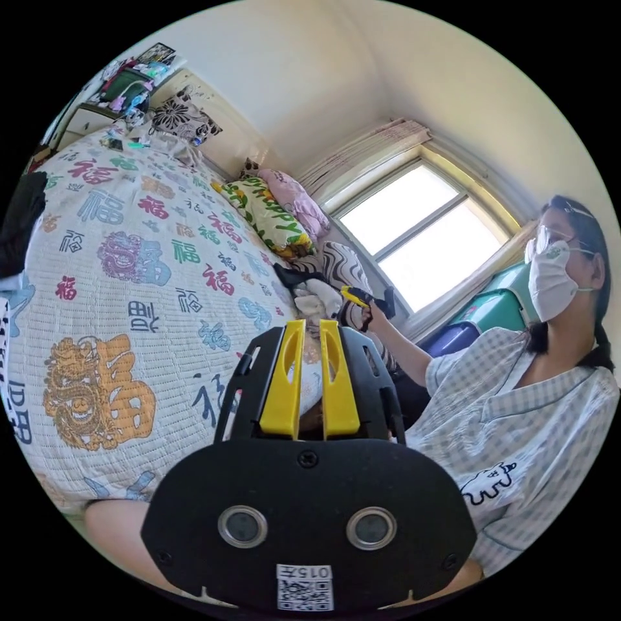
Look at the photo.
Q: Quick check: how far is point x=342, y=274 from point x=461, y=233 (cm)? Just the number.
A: 147.4
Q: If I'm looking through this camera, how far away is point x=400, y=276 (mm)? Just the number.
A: 1663
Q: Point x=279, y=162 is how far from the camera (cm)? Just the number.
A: 174.4
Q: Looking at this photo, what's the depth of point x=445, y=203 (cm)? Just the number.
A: 146.1
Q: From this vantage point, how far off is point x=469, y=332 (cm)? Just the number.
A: 71.4
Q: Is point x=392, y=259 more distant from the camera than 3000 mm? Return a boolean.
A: false
